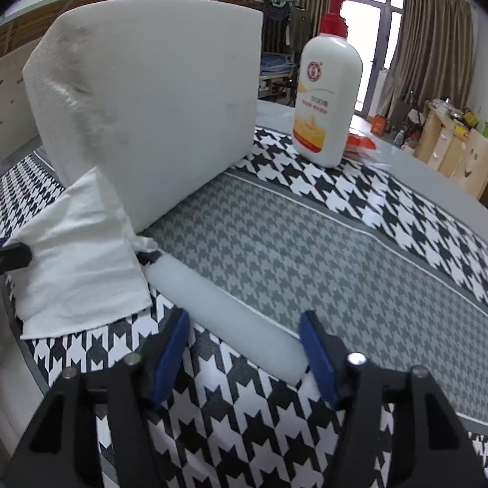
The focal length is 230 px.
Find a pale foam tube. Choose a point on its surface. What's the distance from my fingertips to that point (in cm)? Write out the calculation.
Where the fingertips would meet: at (246, 318), depth: about 12.9 cm
Pale foam tube: at (225, 311), depth: about 12.5 cm
Ahead = object depth - fingertip depth = 12.5 - 12.9 = -0.4 cm
Right of the fingertips: about -1.2 cm
Down from the fingertips: about -0.5 cm
Total distance = sqrt(ahead^2 + right^2 + down^2) = sqrt((-0.4)^2 + (-1.2)^2 + (-0.5)^2) = 1.4 cm
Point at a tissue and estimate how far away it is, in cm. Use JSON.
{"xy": [82, 254], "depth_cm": 11.2}
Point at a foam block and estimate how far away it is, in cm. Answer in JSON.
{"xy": [152, 110], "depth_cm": 11.0}
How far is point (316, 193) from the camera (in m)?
0.20
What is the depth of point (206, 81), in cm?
12.8
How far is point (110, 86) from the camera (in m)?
0.08
